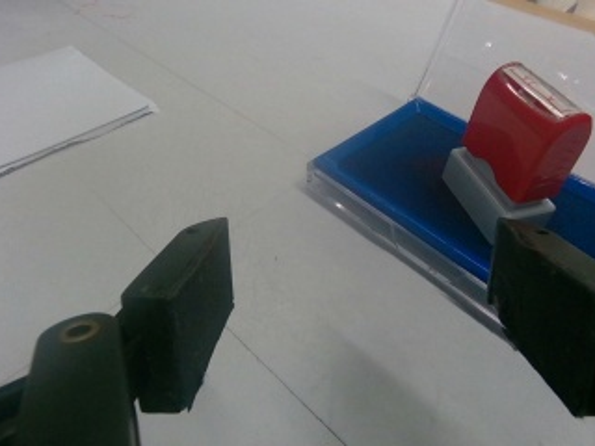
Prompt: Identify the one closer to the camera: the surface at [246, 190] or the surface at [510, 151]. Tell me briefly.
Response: The surface at [510, 151] is nearer the lens.

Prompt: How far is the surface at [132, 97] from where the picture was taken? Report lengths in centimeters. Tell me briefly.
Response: The surface at [132, 97] sits about 25.0 cm away.

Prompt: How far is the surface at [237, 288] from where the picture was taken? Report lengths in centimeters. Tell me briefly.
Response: It's 16.1 cm away.

